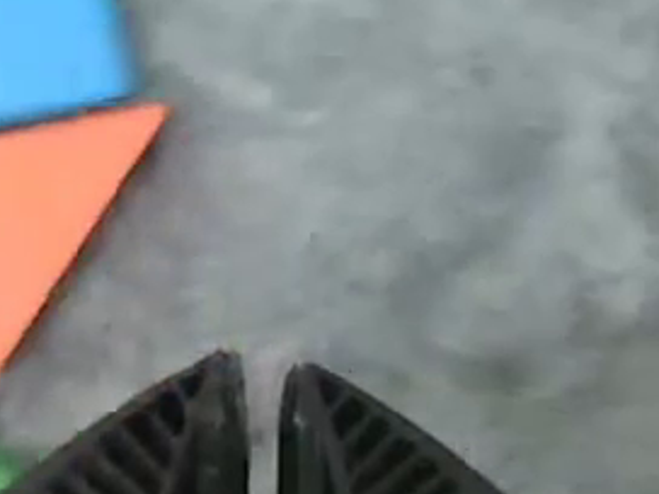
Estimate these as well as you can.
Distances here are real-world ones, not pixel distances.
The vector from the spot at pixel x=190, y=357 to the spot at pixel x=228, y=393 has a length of 5.2 centimeters.
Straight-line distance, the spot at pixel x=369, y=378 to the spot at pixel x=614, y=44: 6.9 centimeters.
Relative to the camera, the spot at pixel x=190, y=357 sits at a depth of 17.1 centimeters.
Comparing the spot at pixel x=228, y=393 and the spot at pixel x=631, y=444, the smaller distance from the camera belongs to the spot at pixel x=228, y=393.
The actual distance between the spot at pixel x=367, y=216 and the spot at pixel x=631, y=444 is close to 5.9 centimeters.
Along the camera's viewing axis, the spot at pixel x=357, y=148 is 17.5 centimeters out.
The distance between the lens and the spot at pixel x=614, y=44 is 18.2 centimeters.
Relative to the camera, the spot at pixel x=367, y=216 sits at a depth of 17.5 centimeters.
